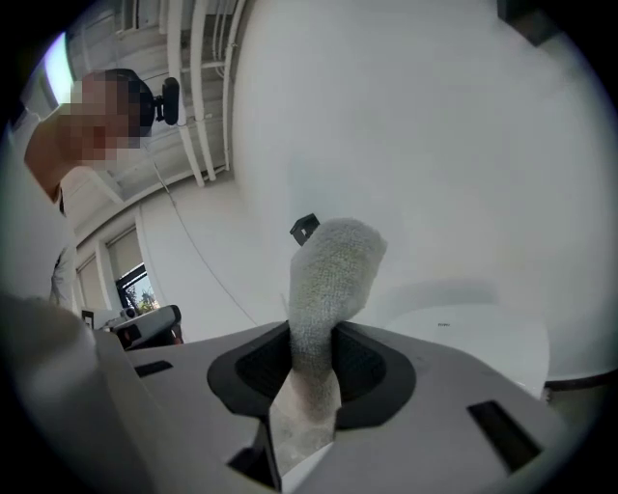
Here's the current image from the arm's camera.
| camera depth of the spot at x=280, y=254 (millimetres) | 1791 |
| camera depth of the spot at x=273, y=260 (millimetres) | 2010 |
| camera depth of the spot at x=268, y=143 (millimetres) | 904 |
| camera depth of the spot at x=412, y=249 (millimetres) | 462 |
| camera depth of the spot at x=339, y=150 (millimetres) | 521 |
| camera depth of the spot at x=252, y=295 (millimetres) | 1766 |
